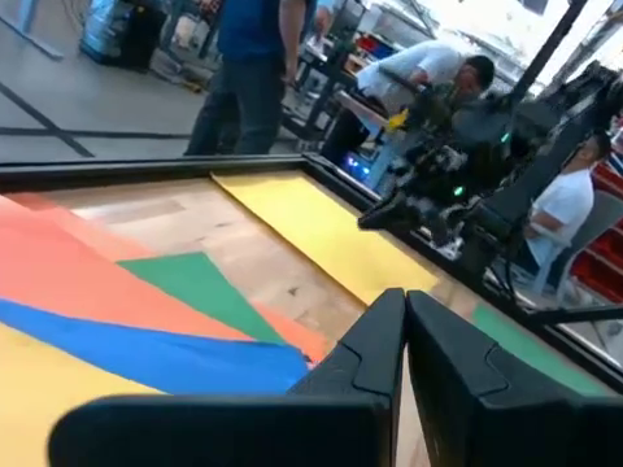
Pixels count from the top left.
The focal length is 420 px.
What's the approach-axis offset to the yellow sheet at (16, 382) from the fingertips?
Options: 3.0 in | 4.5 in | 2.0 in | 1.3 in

3.0 in

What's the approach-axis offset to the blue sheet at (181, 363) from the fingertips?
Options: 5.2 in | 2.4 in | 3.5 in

5.2 in

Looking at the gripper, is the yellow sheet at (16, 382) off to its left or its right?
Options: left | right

left

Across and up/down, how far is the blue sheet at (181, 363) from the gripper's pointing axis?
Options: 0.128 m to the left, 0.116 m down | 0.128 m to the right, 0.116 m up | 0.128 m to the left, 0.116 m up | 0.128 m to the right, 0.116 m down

0.128 m to the left, 0.116 m down

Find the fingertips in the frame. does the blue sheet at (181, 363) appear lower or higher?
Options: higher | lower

lower

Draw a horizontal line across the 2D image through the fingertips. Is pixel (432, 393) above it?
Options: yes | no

no

